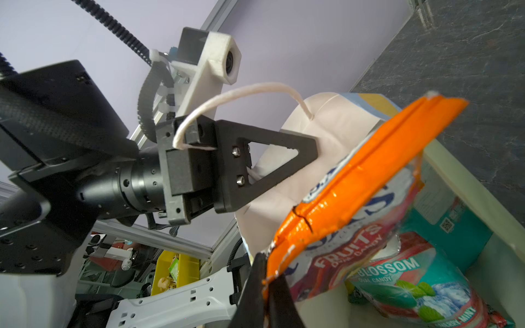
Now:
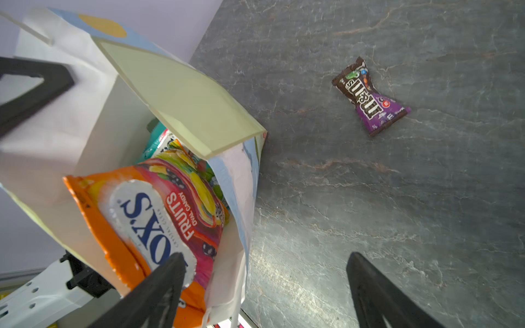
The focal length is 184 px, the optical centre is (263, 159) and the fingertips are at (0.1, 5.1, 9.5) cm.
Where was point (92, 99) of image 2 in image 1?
[323, 172]
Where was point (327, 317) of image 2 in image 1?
out of view
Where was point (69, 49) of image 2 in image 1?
[322, 123]
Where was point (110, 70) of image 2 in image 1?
[350, 144]
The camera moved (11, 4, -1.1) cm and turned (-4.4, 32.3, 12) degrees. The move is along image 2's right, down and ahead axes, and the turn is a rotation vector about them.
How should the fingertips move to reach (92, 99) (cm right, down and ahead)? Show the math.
Same point in image 1: (323, 172)
Lens distortion: small
Corrected for the turn = (323, 172) rotated by (4.4, -32.3, -12) degrees = (217, 156)
Disparity in x = 217 - 92 = 125 px
Pixels from centre = 217 - 263 = -46 px
Depth = (focal length × move right - pixels from centre × move ahead) / disparity = (184 × 11 - (-46) × (-1.1)) / 125 = (2024 - 50.6) / 125 = 1973.4 / 125 = 15.8 cm
Right of the camera ≈ -14.8 cm
Down from the camera ≈ -4.8 cm
Offset = (right, down, depth) - fingertips = (-14.8, -4.8, 15.8) - (0.1, 5.1, 9.5) = (-14.9, -9.9, 6.3) cm
Between the fingers? no
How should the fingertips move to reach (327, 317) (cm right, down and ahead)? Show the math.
Same point in image 1: out of view, so can't triangulate
Depth ≈ 25.7 cm
Right of the camera ≈ 8.9 cm
Down from the camera ≈ 20.6 cm
Offset = (right, down, depth) - fingertips = (8.9, 20.6, 25.7) - (0.1, 5.1, 9.5) = (8.8, 15.5, 16.2) cm
Between the fingers? no
